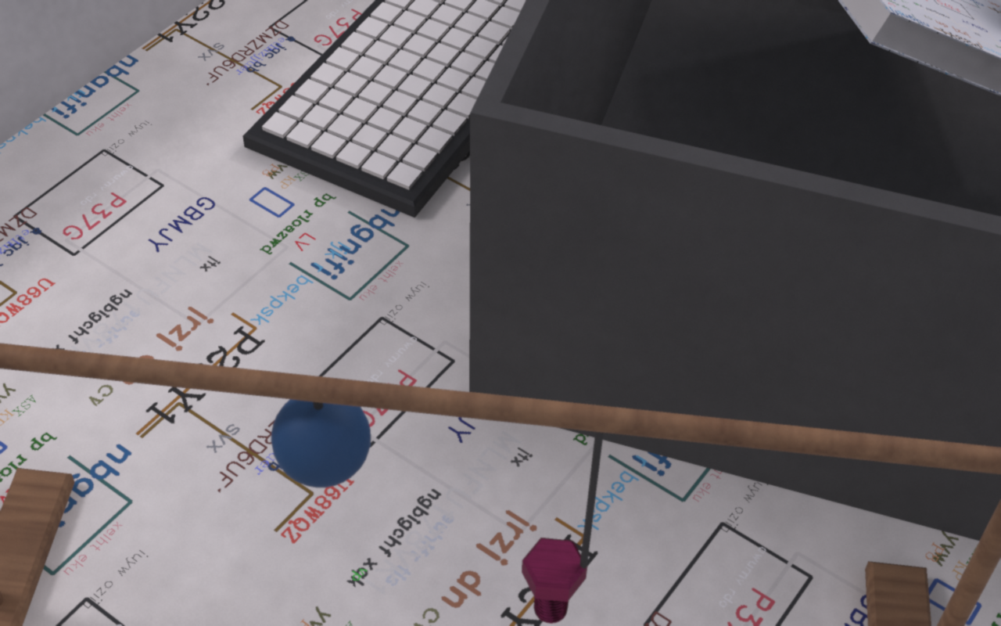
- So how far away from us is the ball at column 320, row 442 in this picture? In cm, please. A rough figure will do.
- Approx. 57 centimetres
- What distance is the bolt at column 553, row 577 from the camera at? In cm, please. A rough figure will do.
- Approx. 64 centimetres
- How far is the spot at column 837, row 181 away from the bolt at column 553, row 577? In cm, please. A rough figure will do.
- Approx. 21 centimetres
